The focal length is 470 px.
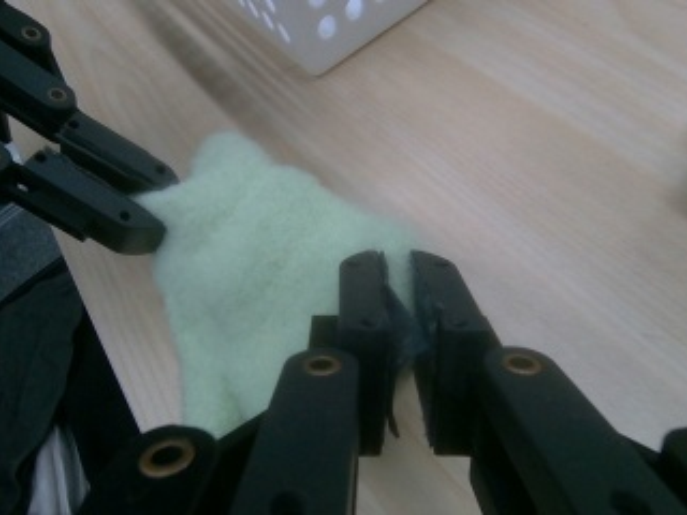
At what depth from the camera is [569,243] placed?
15.3 centimetres

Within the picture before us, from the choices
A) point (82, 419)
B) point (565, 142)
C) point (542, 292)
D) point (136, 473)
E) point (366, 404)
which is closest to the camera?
point (136, 473)

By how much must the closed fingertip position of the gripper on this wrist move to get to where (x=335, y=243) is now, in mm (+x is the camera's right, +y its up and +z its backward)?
(-12, 10, -4)

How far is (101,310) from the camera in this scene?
19.0cm

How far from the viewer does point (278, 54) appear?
237mm

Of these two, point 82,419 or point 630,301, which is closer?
point 630,301

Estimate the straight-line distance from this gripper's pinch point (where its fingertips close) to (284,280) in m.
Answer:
0.025

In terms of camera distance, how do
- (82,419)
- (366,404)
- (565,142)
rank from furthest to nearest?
1. (82,419)
2. (565,142)
3. (366,404)

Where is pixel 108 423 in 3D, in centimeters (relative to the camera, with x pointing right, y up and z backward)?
(-12.8, -9.1, -25.4)

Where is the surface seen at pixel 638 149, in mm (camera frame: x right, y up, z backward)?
(104, 38, -162)

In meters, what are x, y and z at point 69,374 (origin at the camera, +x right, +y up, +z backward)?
(-0.158, -0.068, -0.270)

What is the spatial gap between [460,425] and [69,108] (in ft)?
0.478

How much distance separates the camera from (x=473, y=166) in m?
0.176

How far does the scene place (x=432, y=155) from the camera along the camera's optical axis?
183 mm

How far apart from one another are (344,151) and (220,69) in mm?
97

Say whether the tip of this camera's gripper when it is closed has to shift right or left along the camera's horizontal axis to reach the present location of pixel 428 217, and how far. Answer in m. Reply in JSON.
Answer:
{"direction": "right", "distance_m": 0.021}

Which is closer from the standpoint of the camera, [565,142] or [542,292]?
[542,292]

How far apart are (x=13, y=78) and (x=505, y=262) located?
0.164m

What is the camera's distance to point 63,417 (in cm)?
26.6

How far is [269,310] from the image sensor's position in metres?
0.114

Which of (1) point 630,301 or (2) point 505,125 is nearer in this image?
(1) point 630,301

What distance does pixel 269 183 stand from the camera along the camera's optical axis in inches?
5.42

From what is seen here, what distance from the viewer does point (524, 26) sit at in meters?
0.203

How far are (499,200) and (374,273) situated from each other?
3.67 inches

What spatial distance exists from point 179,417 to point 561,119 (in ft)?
0.578

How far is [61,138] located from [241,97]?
10.0 cm

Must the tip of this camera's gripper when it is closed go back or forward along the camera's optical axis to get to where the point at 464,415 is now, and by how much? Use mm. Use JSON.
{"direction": "back", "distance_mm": 38}
